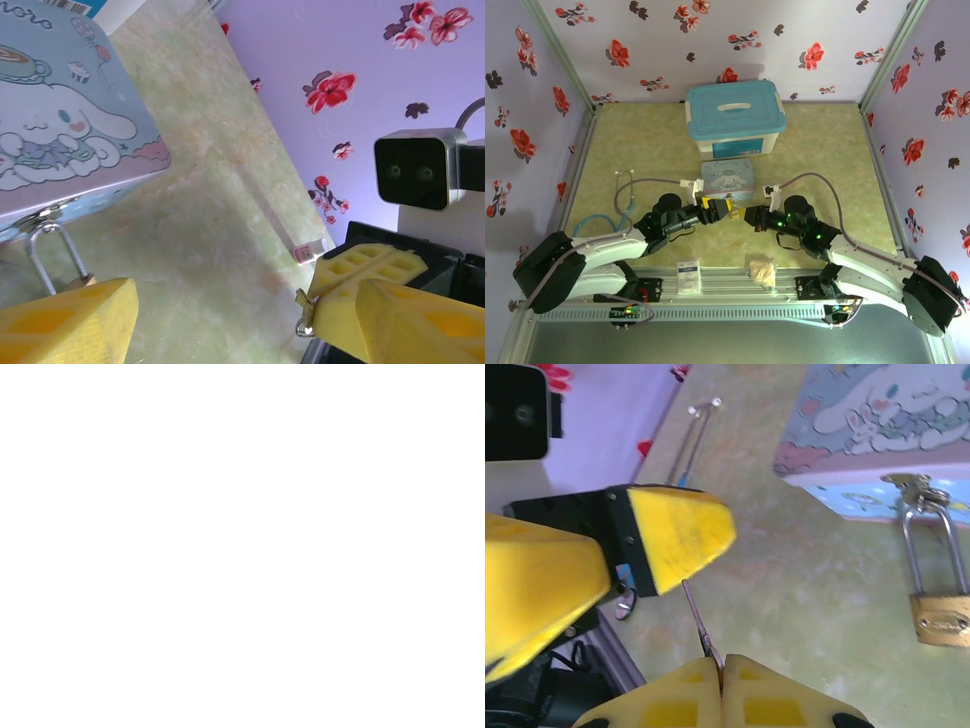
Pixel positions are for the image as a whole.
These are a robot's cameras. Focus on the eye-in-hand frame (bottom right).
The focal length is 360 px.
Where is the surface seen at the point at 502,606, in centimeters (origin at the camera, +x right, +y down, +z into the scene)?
(-5.6, 1.5, 8.8)

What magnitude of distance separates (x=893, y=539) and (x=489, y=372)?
9.28 inches

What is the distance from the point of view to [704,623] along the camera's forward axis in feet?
1.15

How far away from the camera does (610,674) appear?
1.460ft

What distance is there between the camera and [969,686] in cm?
18.0

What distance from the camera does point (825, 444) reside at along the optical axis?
0.681 ft

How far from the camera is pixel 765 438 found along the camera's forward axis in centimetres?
39.1

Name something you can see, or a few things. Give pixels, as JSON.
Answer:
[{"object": "key", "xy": [704, 639]}]

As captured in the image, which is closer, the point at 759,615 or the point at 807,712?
the point at 807,712

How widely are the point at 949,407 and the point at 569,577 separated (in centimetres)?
16.6

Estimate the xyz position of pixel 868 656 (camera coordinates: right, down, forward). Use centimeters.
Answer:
(8.4, 6.6, 22.1)

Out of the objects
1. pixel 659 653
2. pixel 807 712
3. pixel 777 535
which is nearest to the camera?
pixel 807 712

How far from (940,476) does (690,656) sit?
266mm

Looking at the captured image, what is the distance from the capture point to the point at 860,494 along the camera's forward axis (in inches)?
8.30

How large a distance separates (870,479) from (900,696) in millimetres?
118

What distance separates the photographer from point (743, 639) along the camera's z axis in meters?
0.30

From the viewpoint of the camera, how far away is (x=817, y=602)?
0.864 feet

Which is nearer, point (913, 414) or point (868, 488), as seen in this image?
point (913, 414)
